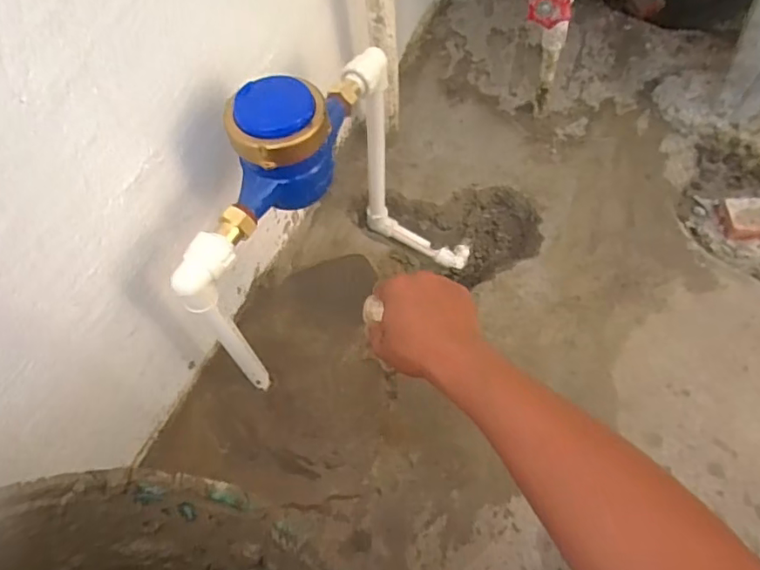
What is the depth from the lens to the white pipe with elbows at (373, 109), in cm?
63.7
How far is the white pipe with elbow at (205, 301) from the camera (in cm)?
51.9
